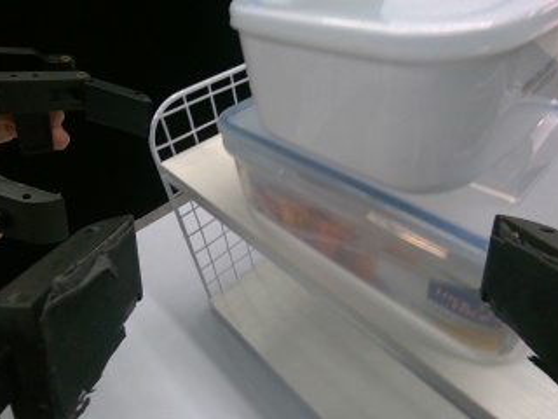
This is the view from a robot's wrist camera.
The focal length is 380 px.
depth reading for the spot at pixel 375,212 - 155 millimeters
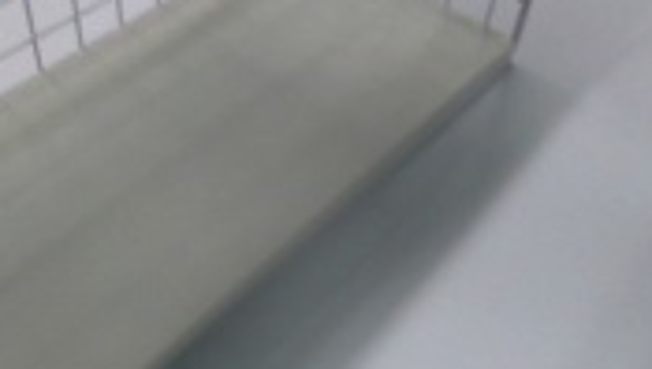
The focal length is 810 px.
depth reading for the spot at pixel 445,132 - 398 millimeters
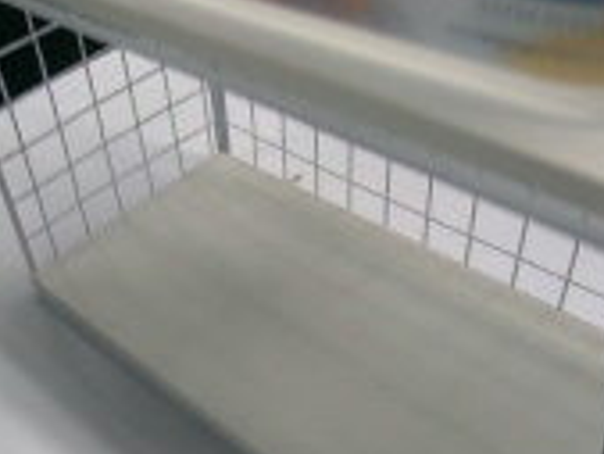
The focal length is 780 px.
depth reading for the spot at pixel 555,55 - 167 millimeters
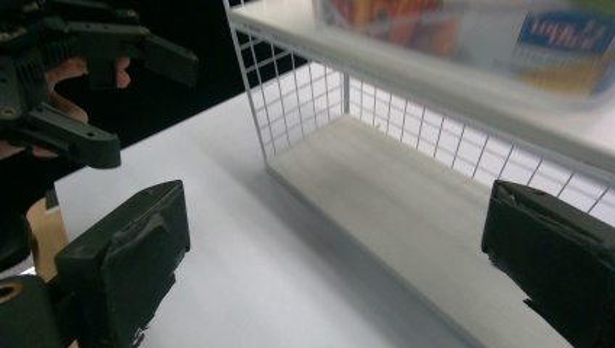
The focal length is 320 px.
depth reading for the spot at pixel 354,96 - 522 millimeters
